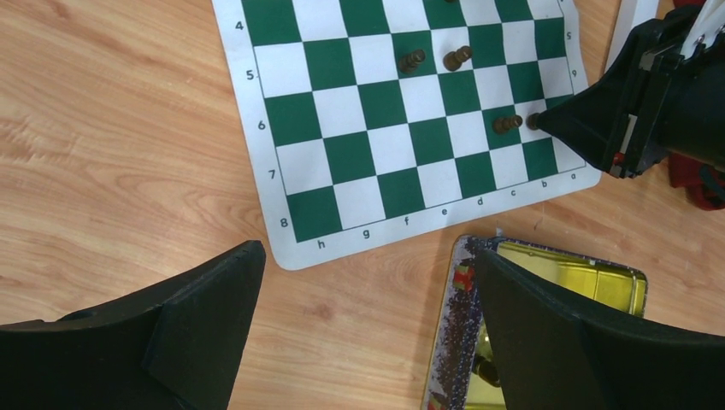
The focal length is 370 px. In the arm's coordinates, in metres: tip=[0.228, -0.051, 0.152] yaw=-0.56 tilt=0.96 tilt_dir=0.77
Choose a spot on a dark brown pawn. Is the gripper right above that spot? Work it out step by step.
Dark brown pawn: at (411, 60)
Where the gripper would land: (309, 241)
Error right in the picture: about 0.071 m
Error up in the picture: about 0.141 m
Picture right, in the arm's axes = (cos(yaw), sin(yaw)) = (cos(-0.56), sin(-0.56)) = (0.847, -0.531)
Picture up, in the arm's axes = (-sin(yaw), cos(yaw)) = (0.531, 0.847)
Move = error right * picture right + error up * picture up = 0.071 * (0.847, -0.531) + 0.141 * (0.531, 0.847) = (0.135, 0.082) m
Goal = tip + move = (0.228, -0.051) + (0.135, 0.082) = (0.363, 0.031) m
Length of the move = sqrt(0.135^2 + 0.082^2) = 0.158 m
Lined up (within 0.02 m)? 0.158 >= 0.02, so no
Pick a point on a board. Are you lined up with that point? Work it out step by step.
Board: at (384, 161)
Where the gripper would land: (309, 241)
Error right in the picture: about 0.059 m
Error up in the picture: about 0.064 m
Picture right, in the arm's axes = (cos(yaw), sin(yaw)) = (cos(-0.56), sin(-0.56)) = (0.847, -0.531)
Picture up, in the arm's axes = (-sin(yaw), cos(yaw)) = (0.531, 0.847)
Move = error right * picture right + error up * picture up = 0.059 * (0.847, -0.531) + 0.064 * (0.531, 0.847) = (0.084, 0.023) m
Goal = tip + move = (0.228, -0.051) + (0.084, 0.023) = (0.312, -0.028) m
Length of the move = sqrt(0.084^2 + 0.023^2) = 0.087 m
Lined up (within 0.02 m)? 0.087 >= 0.02, so no
